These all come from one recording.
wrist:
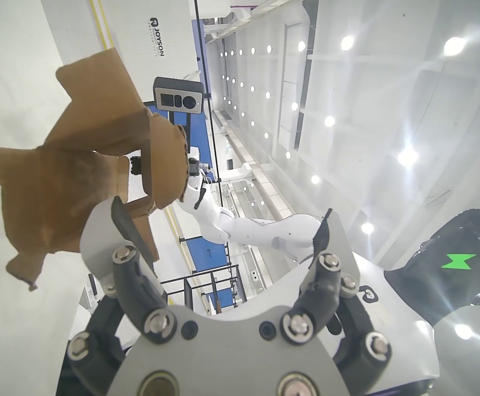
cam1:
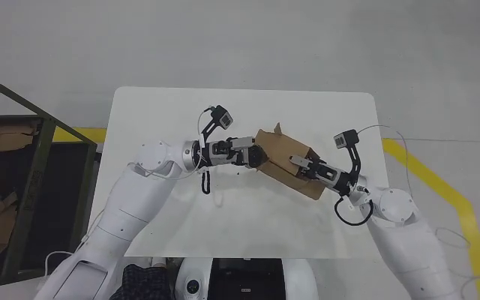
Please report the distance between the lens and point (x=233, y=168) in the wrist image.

7.46 m.

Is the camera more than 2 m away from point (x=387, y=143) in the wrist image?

Yes.

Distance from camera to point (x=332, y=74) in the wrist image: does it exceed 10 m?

No.

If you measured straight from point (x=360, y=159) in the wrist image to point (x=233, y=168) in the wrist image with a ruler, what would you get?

4.41 m.

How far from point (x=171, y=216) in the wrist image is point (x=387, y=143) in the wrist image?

4.66 m.

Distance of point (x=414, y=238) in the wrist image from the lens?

3.72 m.

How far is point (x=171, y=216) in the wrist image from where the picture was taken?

3.72 m.

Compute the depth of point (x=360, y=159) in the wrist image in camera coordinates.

4.26 m.

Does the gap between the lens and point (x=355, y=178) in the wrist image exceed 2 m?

Yes.

